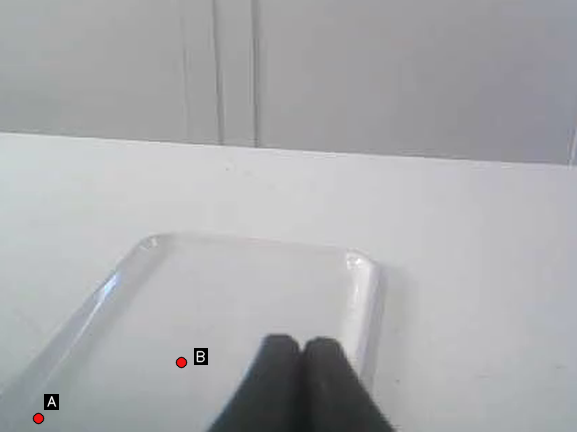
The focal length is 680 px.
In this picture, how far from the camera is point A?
0.388 metres.
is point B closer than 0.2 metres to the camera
No.
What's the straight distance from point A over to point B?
0.085 metres.
